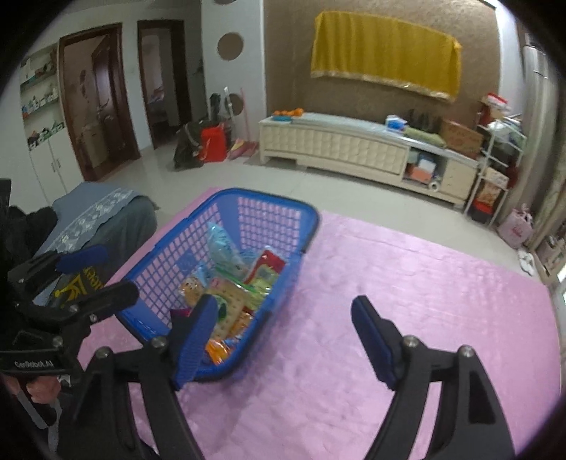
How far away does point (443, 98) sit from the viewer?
1005 millimetres

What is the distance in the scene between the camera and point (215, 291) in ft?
0.917

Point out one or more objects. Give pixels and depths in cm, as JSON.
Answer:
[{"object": "basket", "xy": [311, 216], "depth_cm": 28.3}]

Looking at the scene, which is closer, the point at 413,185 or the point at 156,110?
the point at 413,185

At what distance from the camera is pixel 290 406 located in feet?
0.688

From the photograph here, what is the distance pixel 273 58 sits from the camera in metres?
1.367

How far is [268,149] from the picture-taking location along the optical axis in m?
1.618

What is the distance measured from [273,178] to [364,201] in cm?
66.1

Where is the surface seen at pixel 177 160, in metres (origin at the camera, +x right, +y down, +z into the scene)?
(-0.944, -0.716, 1.661)

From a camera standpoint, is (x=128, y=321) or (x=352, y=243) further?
(x=352, y=243)

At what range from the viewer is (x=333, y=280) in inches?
14.01

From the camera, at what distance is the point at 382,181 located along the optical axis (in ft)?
4.688

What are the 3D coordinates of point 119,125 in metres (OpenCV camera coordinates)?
(-2.166, -1.516, 1.918)

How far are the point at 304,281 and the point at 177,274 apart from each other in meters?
0.203

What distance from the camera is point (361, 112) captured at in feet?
4.731

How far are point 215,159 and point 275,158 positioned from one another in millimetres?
552

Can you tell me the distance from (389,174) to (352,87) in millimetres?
757

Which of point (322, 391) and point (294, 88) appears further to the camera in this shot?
point (294, 88)
